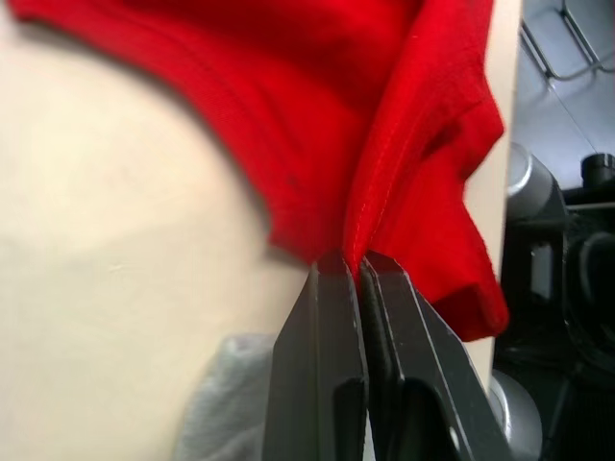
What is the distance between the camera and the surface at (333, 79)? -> Approx. 13.3 cm
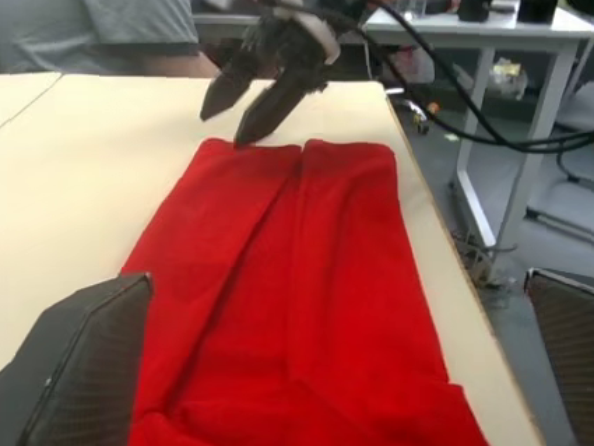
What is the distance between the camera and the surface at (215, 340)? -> Approx. 26.6 cm
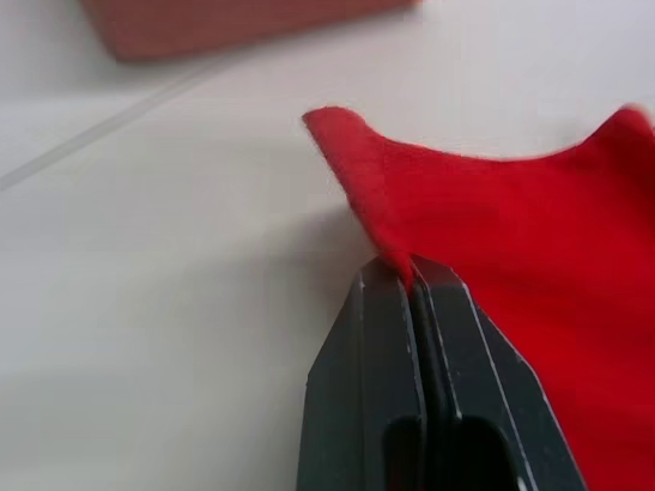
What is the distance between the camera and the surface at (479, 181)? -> Approx. 11.5 cm
